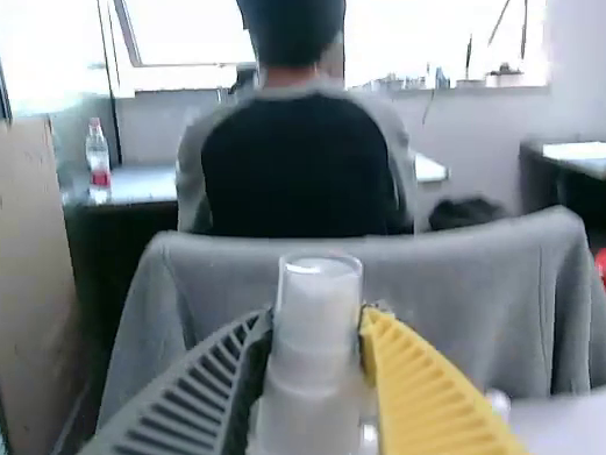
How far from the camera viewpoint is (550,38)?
252.9 cm

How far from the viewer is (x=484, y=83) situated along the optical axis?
2.603m

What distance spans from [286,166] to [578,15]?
2.327 metres

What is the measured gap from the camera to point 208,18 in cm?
242.7

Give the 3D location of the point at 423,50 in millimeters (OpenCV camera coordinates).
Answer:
(596, -872, 2545)

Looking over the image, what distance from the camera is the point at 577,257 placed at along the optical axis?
593mm

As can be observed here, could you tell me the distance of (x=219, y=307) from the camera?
1.838ft

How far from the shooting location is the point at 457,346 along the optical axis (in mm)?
594

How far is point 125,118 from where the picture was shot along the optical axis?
2.600m

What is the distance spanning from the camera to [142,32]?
2.456m

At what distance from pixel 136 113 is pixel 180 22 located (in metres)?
0.488

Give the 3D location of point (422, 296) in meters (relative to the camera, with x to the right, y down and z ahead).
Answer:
(0.130, 0.075, 0.568)

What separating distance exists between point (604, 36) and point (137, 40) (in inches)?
88.84

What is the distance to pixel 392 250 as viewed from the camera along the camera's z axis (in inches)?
21.65

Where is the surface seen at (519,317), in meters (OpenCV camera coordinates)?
(0.246, 0.102, 0.591)

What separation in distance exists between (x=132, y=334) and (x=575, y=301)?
1.659 ft

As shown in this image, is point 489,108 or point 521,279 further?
point 489,108

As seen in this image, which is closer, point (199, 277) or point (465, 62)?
point (199, 277)

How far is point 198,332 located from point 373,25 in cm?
227.7

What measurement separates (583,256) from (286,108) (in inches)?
19.38

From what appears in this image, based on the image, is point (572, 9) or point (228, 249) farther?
point (572, 9)
